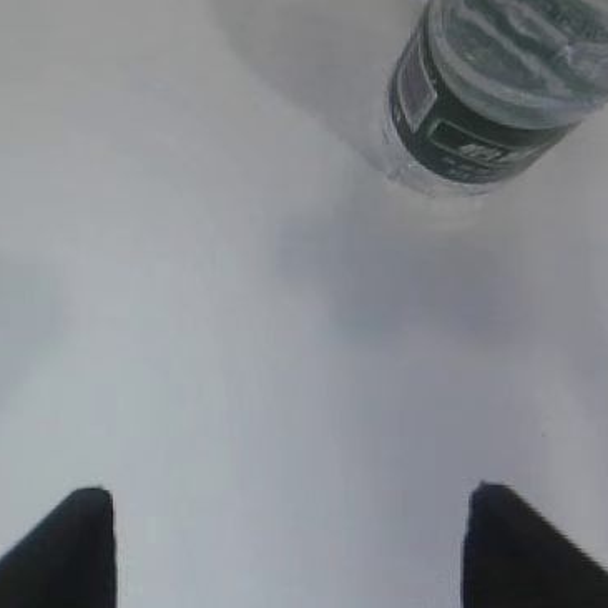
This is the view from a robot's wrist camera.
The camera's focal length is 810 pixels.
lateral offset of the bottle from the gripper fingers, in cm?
5.5 cm right
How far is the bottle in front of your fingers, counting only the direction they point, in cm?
about 10.1 cm
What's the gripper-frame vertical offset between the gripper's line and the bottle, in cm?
6.6 cm up
